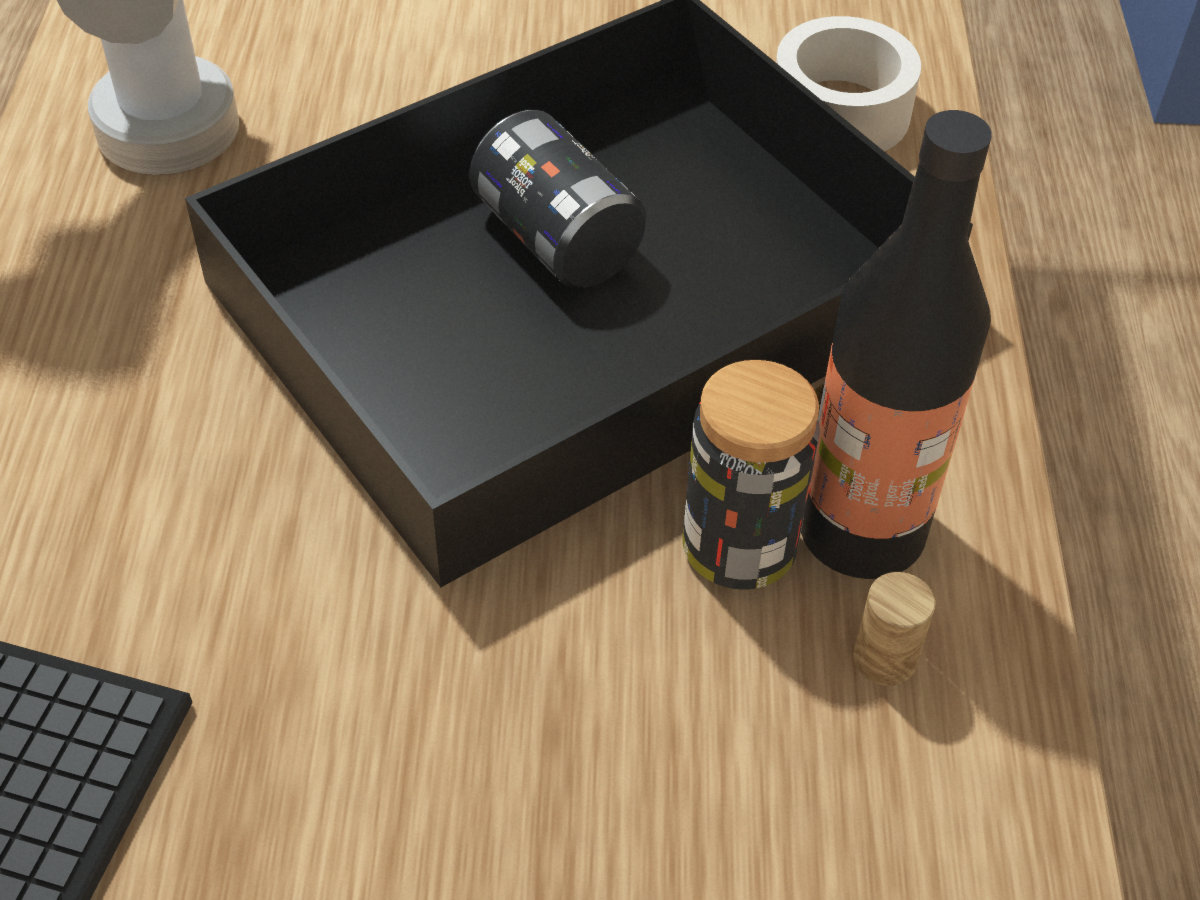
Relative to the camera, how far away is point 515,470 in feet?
2.958

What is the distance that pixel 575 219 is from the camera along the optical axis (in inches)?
40.59

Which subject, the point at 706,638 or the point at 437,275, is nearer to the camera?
the point at 706,638

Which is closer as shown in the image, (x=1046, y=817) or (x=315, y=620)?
(x=1046, y=817)

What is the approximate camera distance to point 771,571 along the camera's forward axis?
92.5cm

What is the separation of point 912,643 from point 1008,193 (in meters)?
1.564

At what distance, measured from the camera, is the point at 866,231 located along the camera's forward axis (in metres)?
1.120

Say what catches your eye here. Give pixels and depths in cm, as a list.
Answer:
- jar (750, 473): 85.0 cm
- cylinder (893, 628): 85.7 cm

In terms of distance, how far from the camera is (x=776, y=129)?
1156mm

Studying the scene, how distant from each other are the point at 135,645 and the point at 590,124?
517 millimetres

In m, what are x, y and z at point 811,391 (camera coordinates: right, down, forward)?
(0.112, -0.031, 0.861)

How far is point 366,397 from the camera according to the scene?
102.3cm

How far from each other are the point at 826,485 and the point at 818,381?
0.152 metres

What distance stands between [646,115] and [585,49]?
0.077 metres

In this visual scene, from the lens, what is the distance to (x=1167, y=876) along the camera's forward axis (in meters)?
1.652

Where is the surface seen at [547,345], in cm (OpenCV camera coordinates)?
(-3.4, -6.8, 105.4)

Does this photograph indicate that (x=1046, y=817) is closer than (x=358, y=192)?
Yes

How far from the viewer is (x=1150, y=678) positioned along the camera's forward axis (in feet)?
5.907
